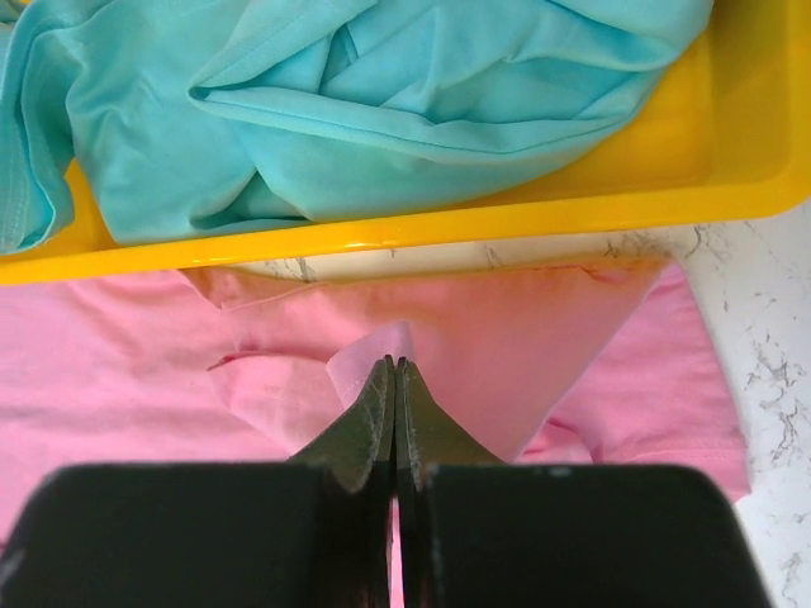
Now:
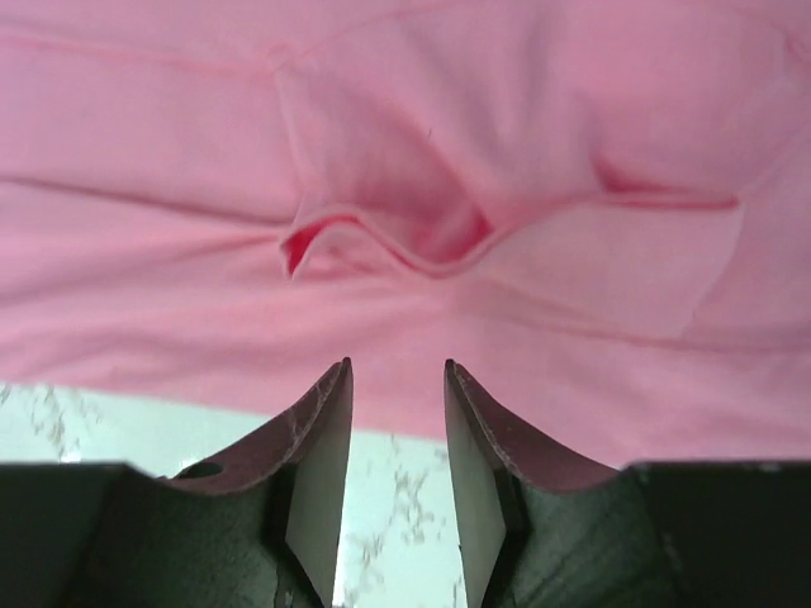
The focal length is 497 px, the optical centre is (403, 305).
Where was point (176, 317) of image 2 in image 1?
out of view
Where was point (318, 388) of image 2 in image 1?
on the gripper
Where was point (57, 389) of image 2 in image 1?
out of view
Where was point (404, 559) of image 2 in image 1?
out of view
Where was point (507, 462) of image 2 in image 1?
on the gripper
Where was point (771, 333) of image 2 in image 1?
out of view
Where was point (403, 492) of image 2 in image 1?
out of view
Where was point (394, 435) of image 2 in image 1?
out of view
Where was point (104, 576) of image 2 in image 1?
on the gripper
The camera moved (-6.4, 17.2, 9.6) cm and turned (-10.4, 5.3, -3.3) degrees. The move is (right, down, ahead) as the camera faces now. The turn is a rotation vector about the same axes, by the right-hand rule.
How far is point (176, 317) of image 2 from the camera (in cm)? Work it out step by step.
In image 1: out of view, so can't triangulate
Depth by eye ≈ 25.4 cm
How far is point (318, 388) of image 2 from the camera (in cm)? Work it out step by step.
In image 1: it moves with the camera, so can't triangulate
Depth by eye ≈ 12.1 cm
